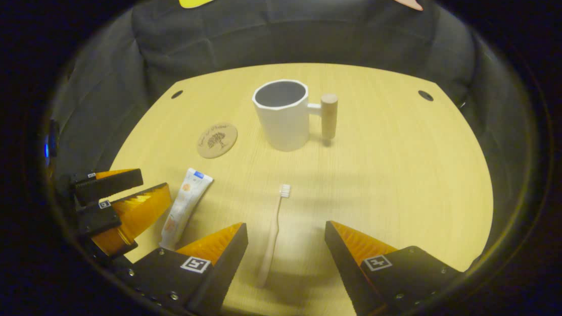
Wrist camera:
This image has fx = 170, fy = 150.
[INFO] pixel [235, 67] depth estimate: 63.5 centimetres
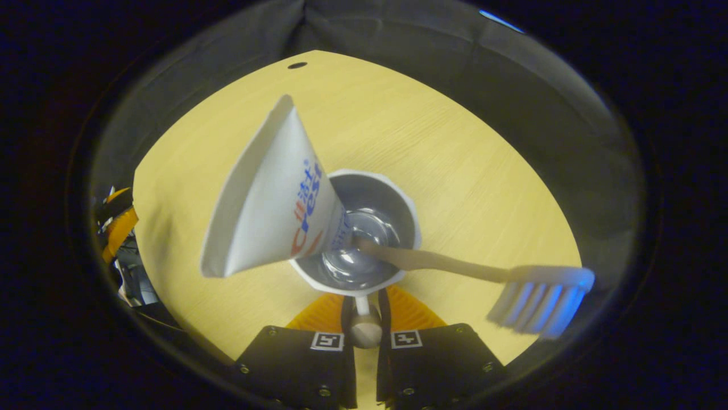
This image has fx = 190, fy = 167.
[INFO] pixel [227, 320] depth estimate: 18.4 centimetres
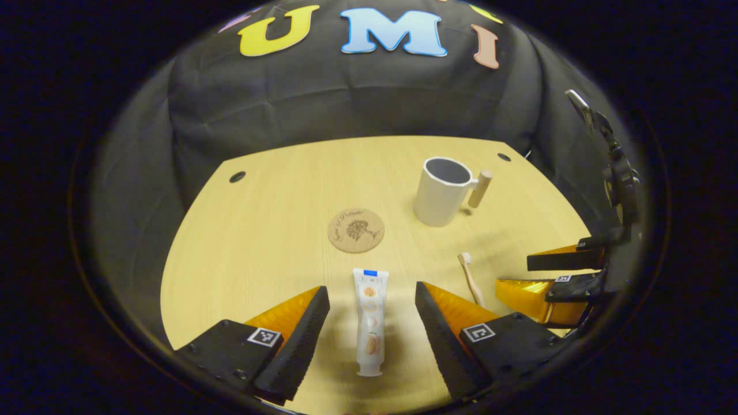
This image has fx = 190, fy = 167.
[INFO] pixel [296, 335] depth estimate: 7.0 centimetres
